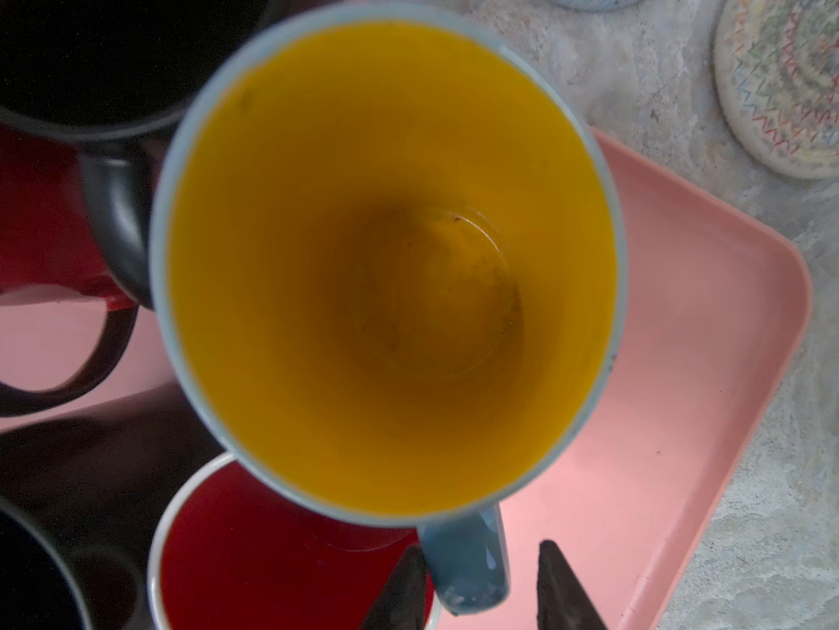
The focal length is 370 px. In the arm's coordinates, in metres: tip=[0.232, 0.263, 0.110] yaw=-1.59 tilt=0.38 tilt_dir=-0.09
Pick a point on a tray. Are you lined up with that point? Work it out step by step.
Tray: at (707, 341)
Going straight down, the gripper lands at: (468, 567)
Error right in the picture ≈ 0.125 m
Error up in the picture ≈ 0.049 m
Picture right, in the arm's axes = (cos(yaw), sin(yaw)) = (cos(-1.59), sin(-1.59)) = (-0.019, -1.000)
Picture up, in the arm's axes = (-sin(yaw), cos(yaw)) = (1.000, -0.019)
Move = error right · picture right + error up · picture up = 0.125 · (-0.019, -1.000) + 0.049 · (1.000, -0.019) = (0.047, -0.126) m
New position = tip + move = (0.232, 0.263) + (0.047, -0.126) = (0.279, 0.137) m
Length of the move = √(0.047² + (-0.126)²) = 0.134 m
Lined up (within 0.02 m)? 0.134 ≥ 0.02, so no
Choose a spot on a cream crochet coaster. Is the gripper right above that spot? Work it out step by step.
Cream crochet coaster: at (826, 85)
Going straight down, the gripper lands at: (468, 567)
Error right in the picture ≈ 0.170 m
Error up in the picture ≈ 0.162 m
Picture right, in the arm's axes = (cos(yaw), sin(yaw)) = (cos(-1.59), sin(-1.59)) = (-0.019, -1.000)
Picture up, in the arm's axes = (-sin(yaw), cos(yaw)) = (1.000, -0.019)
Move = error right · picture right + error up · picture up = 0.170 · (-0.019, -1.000) + 0.162 · (1.000, -0.019) = (0.159, -0.173) m
New position = tip + move = (0.232, 0.263) + (0.159, -0.173) = (0.391, 0.090) m
Length of the move = √(0.159² + (-0.173)²) = 0.235 m
Lined up (within 0.02 m)? 0.235 ≥ 0.02, so no
